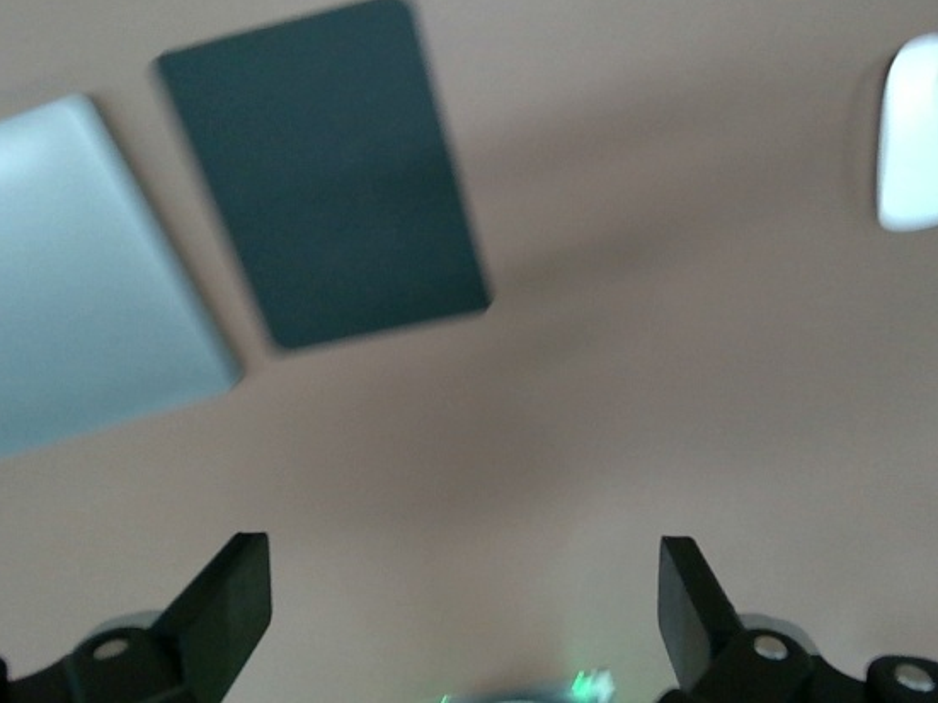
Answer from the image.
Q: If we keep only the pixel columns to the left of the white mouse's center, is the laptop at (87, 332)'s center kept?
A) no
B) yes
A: B
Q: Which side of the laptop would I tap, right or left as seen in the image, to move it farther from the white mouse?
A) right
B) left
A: A
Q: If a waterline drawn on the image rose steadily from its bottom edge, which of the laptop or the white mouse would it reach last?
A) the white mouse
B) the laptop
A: A
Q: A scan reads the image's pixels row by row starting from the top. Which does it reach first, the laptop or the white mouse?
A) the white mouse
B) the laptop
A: A
